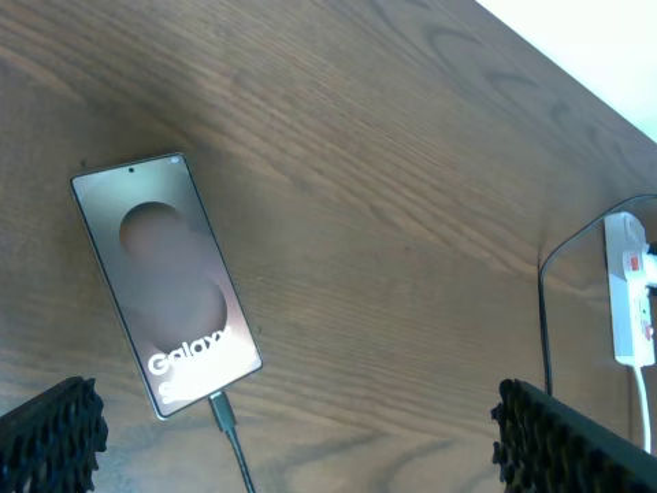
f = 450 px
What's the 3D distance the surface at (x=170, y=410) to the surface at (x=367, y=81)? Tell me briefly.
About 34.1 centimetres.
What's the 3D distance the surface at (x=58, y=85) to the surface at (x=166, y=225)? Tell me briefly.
About 11.4 centimetres.
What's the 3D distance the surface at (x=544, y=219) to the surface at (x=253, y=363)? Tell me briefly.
About 42.6 centimetres.
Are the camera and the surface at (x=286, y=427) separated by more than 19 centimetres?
yes
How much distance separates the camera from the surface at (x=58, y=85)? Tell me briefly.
Roughly 28.0 centimetres from the viewpoint.
